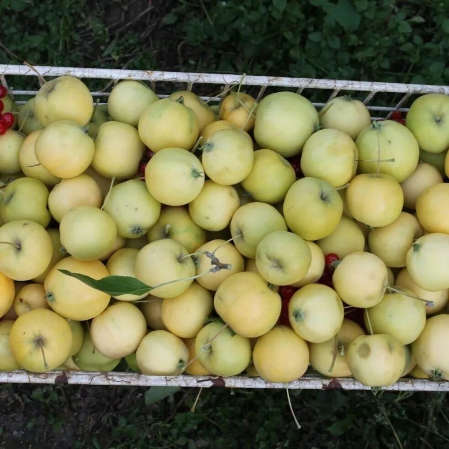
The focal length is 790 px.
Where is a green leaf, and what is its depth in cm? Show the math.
Location: (113, 284)
Edges: (58, 270), (151, 289)
Apparent span = √((151 − 58)² + (289 − 270)²) = 95 px
Actual span ≈ 6.6 cm
Distance from the camera = focal length × actual span ÷ apparent span = 790 × 6.6 ÷ 95 = 54.9 cm
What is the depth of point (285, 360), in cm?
59.3
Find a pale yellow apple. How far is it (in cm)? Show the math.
Location: (247, 304)
Edges: (223, 282), (272, 326)
Apparent span = √((272 − 223)² + (326 − 282)²) = 66 px
Actual span ≈ 5.0 cm
Distance from the camera = focal length × actual span ÷ apparent span = 790 × 5.0 ÷ 66 = 59.8 cm
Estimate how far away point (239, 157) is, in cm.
61.4
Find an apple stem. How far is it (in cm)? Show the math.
Location: (410, 296)
Edges: (383, 285), (434, 305)
Apparent span = √((434 − 383)² + (305 − 285)²) = 55 px
Actual span ≈ 4.2 cm
Distance from the camera = focal length × actual span ÷ apparent span = 790 × 4.2 ÷ 55 = 60.3 cm
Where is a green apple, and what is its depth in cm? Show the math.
Location: (312, 208)
Edges: (307, 177), (317, 239)
Apparent span = √((317 − 307)² + (239 − 177)²) = 63 px
Actual span ≈ 4.8 cm
Distance from the camera = focal length × actual span ÷ apparent span = 790 × 4.8 ÷ 63 = 60.2 cm
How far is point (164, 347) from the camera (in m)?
0.613
